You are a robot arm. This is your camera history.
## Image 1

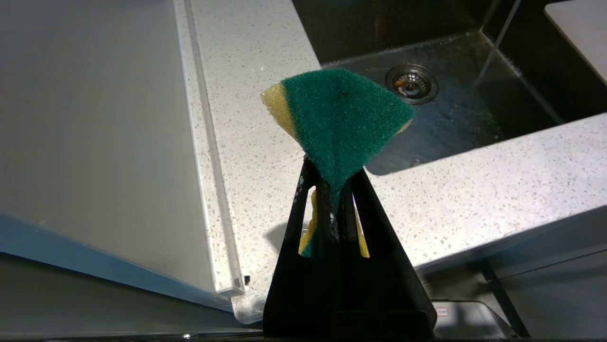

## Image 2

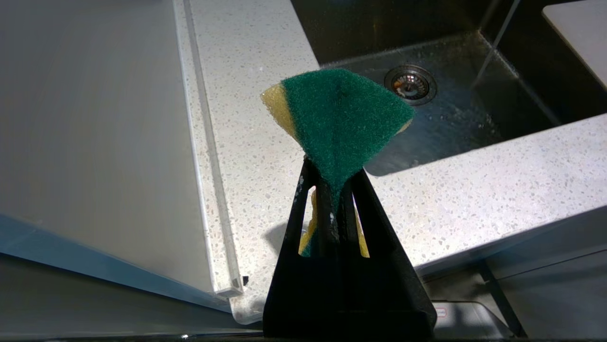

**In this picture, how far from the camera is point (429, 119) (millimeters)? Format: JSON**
{"result_mm": 542}

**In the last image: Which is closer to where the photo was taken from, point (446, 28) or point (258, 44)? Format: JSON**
{"result": "point (258, 44)"}

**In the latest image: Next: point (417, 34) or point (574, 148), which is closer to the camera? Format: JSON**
{"result": "point (574, 148)"}

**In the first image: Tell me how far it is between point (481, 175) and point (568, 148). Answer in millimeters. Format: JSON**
{"result_mm": 96}

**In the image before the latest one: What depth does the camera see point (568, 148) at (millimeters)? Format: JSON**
{"result_mm": 288}

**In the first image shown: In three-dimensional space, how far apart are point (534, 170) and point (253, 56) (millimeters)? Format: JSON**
{"result_mm": 289}

